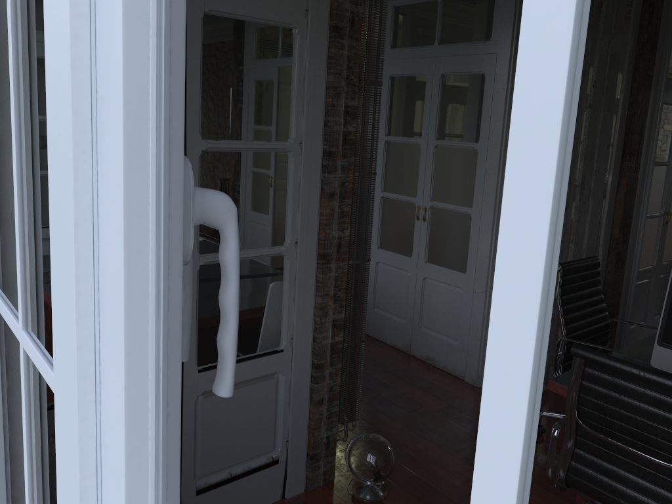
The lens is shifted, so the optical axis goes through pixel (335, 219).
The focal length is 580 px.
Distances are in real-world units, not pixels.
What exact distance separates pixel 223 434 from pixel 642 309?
12.4ft

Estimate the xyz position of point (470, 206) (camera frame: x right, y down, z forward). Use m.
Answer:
(0.90, -0.09, 3.88)

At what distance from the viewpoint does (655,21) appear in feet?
12.9

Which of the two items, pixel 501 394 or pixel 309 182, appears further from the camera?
pixel 309 182

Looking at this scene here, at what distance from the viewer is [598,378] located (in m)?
1.91

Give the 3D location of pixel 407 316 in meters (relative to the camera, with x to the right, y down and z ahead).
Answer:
(0.54, 0.73, 4.38)

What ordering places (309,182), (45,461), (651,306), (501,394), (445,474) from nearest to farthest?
(501,394)
(45,461)
(309,182)
(445,474)
(651,306)

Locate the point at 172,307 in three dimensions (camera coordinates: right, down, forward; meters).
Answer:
(-0.11, 0.06, 0.40)

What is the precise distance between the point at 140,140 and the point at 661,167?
4930 mm

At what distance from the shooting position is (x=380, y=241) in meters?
4.57

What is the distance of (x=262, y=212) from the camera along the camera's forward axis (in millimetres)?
2340

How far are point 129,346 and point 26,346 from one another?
0.45 m

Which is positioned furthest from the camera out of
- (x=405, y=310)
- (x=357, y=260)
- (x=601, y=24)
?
(x=405, y=310)

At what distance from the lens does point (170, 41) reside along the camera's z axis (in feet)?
1.22

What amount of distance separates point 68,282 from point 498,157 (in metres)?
3.47

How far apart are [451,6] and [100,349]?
12.8 ft

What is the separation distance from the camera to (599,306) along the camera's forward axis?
3.33m

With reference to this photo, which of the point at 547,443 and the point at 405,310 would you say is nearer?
the point at 547,443

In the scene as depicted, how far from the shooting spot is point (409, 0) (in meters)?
4.16

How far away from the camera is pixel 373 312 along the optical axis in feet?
15.3

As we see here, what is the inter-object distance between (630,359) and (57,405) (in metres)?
2.68

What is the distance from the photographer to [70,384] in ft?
1.47

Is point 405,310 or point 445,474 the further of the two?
point 405,310
